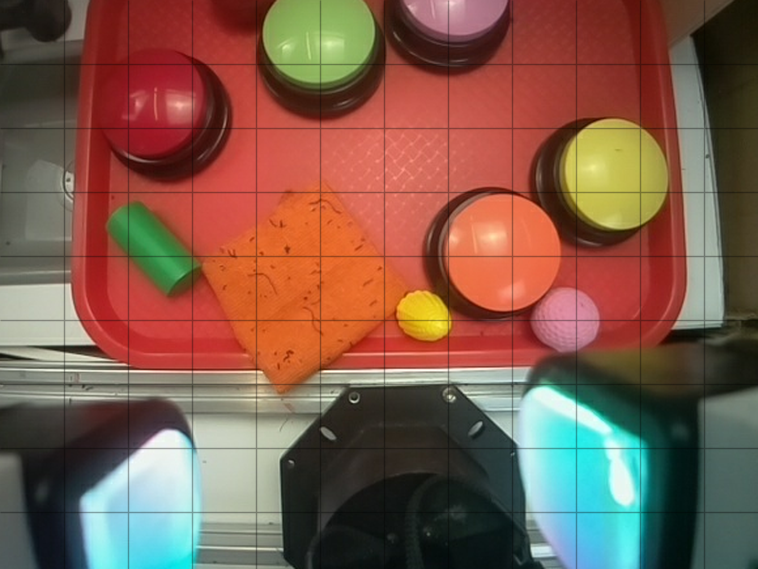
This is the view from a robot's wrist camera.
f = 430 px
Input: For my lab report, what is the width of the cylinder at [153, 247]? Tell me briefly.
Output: The physical width of the cylinder at [153, 247] comes out to 0.030 m.
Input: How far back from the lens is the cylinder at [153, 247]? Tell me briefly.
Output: The estimated depth of the cylinder at [153, 247] from the camera is 0.261 m.
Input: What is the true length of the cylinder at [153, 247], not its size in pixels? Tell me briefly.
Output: The longest measurement of the cylinder at [153, 247] is around 0.064 m.
